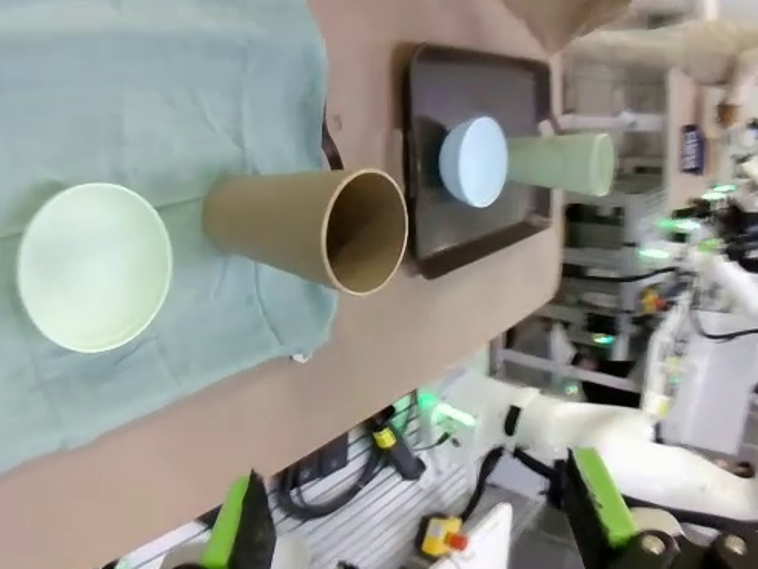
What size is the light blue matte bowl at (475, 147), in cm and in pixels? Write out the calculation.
Real span ≈ 11.0 cm
Edges: (473, 119), (473, 205)
Apparent span = 205 - 119 = 86 px
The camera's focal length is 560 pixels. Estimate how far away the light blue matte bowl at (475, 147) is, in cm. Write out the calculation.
Distance = focal length · real span / apparent span = 560 · 11.0 / 86 = 71.6 cm
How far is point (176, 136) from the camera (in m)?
0.428
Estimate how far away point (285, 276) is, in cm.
52.1
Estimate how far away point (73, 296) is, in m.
0.348
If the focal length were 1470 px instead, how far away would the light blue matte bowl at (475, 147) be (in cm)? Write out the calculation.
Distance = focal length · real span / apparent span = 1470 · 11.0 / 86 = 188.0 cm
